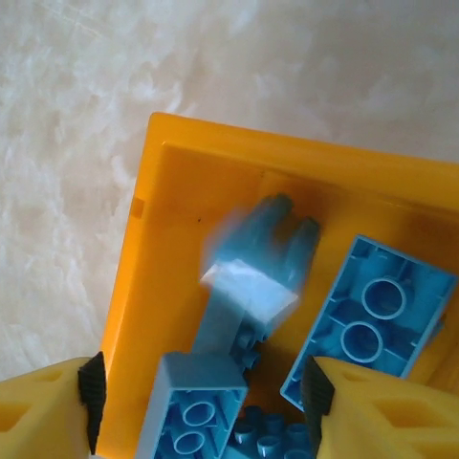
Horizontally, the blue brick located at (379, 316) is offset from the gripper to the right.
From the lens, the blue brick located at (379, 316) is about 11.9 cm away.
